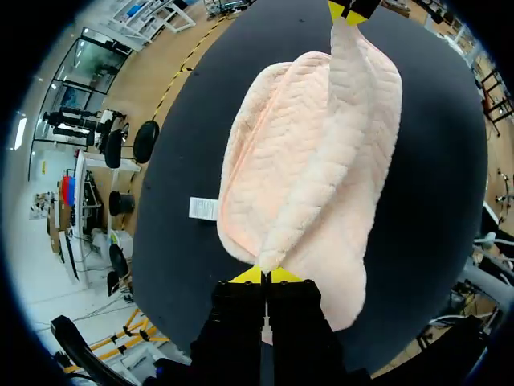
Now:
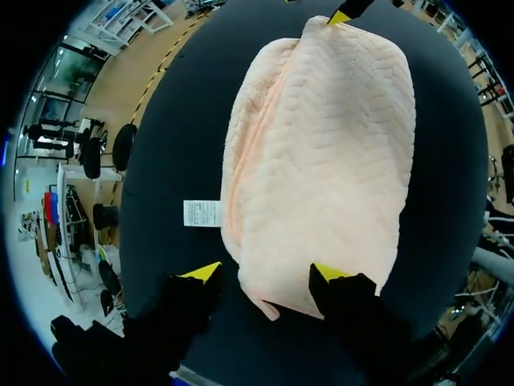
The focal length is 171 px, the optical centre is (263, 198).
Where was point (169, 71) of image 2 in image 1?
[186, 85]
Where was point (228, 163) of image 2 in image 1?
[225, 172]
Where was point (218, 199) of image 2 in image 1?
[217, 198]
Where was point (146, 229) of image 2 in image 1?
[159, 218]
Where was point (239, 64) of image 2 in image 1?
[242, 86]
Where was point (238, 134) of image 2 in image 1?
[233, 150]
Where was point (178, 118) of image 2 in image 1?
[191, 130]
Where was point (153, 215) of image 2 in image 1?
[166, 207]
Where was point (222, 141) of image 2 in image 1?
[223, 152]
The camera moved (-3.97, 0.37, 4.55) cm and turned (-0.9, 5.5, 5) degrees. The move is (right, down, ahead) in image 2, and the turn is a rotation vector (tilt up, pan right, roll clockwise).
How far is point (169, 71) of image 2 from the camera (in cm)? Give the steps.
Match in image 1: (186, 85)
Lens distortion: too large to triangulate
Depth ~ 20.8 cm
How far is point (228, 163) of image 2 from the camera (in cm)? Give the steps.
Match in image 1: (225, 172)
Lens distortion: small
Corrected for the turn = (225, 172) rotated by (0.9, -5.5, -5) degrees = (205, 173)
Disparity in x = 205 - 228 = -23 px
Pixels from centre = 205 - 263 = -58 px
Depth = (focal length * move right - pixels from centre * move ahead) / disparity = (171 * (-3.97) - (-58) * 4.55) / (-23) = (-678.87 - (-263.9)) / (-23) = -414.97 / (-23) = 18.0 cm
